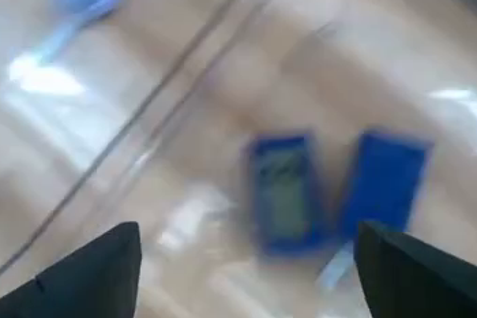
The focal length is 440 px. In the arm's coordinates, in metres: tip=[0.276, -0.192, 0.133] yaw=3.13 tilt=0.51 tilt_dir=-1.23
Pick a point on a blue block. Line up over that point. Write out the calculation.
Blue block: pixel (289, 210)
Where the gripper would land: (280, 222)
Offset right in the picture ≈ 0.005 m
Offset up in the picture ≈ 0.006 m
Picture right, in the arm's axes = (cos(yaw), sin(yaw)) = (cos(3.13), sin(3.13)) = (-1.000, 0.012)
Picture up, in the arm's axes = (-sin(yaw), cos(yaw)) = (-0.012, -1.000)
Move = offset right × picture right + offset up × picture up = 0.005 × (-1.000, 0.012) + 0.006 × (-0.012, -1.000) = (-0.005, -0.006) m
New position = tip + move = (0.276, -0.192) + (-0.005, -0.006) = (0.271, -0.198) m
Distance to move = √((-0.005)² + (-0.006)²) = 0.008 m
Lined up before moving (within 0.02 m)? 0.008 < 0.02, so yes
